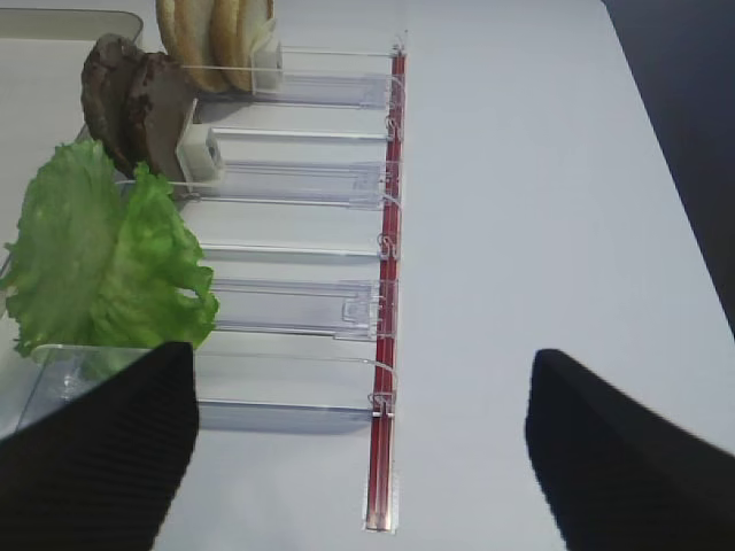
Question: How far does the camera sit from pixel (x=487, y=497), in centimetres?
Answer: The depth is 27.0 centimetres.

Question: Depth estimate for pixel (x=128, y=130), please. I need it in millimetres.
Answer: Somewhere near 324 millimetres.

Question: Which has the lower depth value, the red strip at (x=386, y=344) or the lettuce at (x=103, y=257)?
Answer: The closer one is the lettuce.

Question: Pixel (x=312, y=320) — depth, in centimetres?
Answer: Maybe 32.7 centimetres.

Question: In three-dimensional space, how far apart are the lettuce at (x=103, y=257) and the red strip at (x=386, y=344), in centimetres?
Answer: approx 15.1 centimetres

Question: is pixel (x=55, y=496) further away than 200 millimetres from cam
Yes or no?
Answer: no

